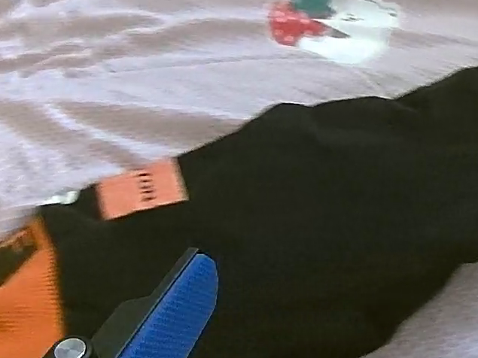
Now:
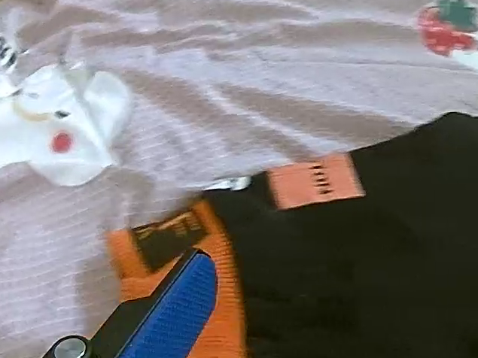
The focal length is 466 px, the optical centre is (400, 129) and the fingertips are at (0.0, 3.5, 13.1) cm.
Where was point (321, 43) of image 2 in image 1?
[169, 49]
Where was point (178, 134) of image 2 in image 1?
[26, 154]
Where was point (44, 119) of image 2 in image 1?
out of view
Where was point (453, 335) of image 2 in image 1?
[262, 341]
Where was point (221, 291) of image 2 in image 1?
[46, 304]
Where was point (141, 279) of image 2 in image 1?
out of view
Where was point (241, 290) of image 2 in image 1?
[61, 302]
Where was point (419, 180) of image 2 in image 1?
[239, 179]
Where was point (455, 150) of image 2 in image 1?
[281, 143]
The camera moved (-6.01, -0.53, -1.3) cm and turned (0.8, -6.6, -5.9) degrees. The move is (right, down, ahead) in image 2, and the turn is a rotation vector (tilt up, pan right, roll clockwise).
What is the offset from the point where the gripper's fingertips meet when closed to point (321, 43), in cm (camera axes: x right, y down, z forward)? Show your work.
Same point in image 1: (169, 49)
Lens distortion: too large to triangulate
Depth ≈ 29.8 cm
Right of the camera ≈ -5.2 cm
Down from the camera ≈ -5.6 cm
Offset = (right, down, depth) − fingertips = (-5.2, -5.6, 29.8) − (0.0, 3.5, 13.1) = (-5.2, -9.1, 16.7) cm
Would closing now pinch that exact spot? no
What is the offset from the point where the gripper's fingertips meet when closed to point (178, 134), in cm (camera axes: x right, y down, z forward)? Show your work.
Same point in image 1: (26, 154)
Lens distortion: too large to triangulate
Depth ≈ 21.8 cm
Right of the camera ≈ -11.3 cm
Down from the camera ≈ 0.3 cm
Offset = (right, down, depth) − fingertips = (-11.3, 0.3, 21.8) − (0.0, 3.5, 13.1) = (-11.3, -3.2, 8.7) cm
Would closing now pinch that exact spot? no
